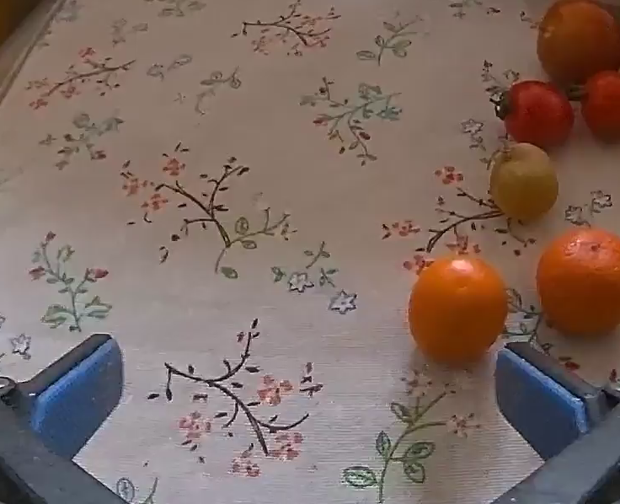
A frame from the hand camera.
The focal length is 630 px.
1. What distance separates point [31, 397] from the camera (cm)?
about 10 cm
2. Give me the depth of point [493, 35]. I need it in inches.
about 12 in
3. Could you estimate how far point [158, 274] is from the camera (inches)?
about 10 in
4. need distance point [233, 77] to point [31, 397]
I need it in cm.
about 23 cm
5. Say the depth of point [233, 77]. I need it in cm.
about 31 cm
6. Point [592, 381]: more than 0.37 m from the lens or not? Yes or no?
no
